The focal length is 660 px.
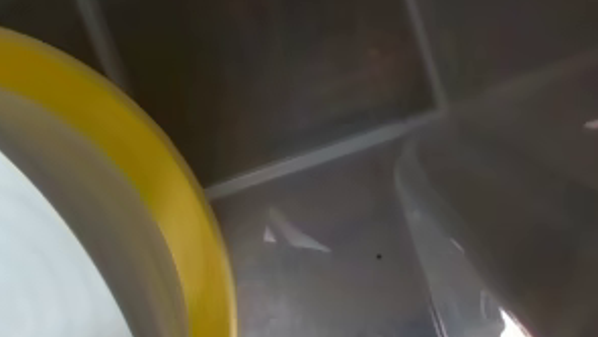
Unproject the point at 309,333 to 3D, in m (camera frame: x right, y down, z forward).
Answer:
(0.003, 0.047, 0.187)

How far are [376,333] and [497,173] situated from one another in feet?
0.173

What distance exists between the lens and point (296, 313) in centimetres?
18.6

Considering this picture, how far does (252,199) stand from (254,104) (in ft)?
0.084

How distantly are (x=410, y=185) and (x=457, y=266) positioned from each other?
2.5 cm

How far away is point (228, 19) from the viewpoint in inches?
6.74

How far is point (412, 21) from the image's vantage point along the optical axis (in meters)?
0.171

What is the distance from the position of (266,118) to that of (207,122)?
0.051ft

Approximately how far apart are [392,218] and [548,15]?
0.059 meters

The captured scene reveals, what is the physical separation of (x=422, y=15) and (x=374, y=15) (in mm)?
11

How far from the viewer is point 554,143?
6.94 inches

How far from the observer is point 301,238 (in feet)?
0.596

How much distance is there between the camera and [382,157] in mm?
178

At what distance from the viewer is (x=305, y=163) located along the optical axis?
0.178 meters

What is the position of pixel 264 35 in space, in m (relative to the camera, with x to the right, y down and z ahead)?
(-0.009, -0.033, 0.172)

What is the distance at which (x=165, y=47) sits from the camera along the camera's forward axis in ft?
0.566

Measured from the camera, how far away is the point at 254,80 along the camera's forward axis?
174 millimetres

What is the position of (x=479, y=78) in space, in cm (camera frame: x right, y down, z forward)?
(4.2, -2.1, 17.4)
